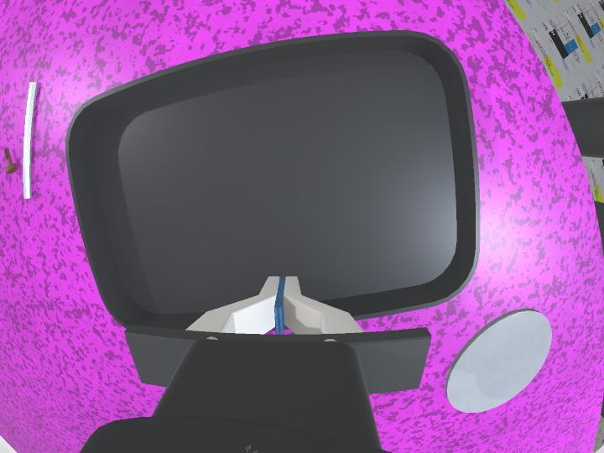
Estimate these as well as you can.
### Estimate depth: the coaster at [498, 361]. No need to be exact.
16 centimeters

### Tell which is farther away: the tray at [282, 179] or the spot at pixel [518, 420].
the spot at pixel [518, 420]

### distance the spot at pixel [490, 314] and the spot at pixel [382, 303]
No need to be exact.
8 centimeters

### What distance separates the bolt at [12, 165] from the coaster at [498, 361]? No need to be exact.
37 centimeters

### Estimate how far from the lens the spot at pixel [382, 303] is. No need to be exact.
14 centimeters

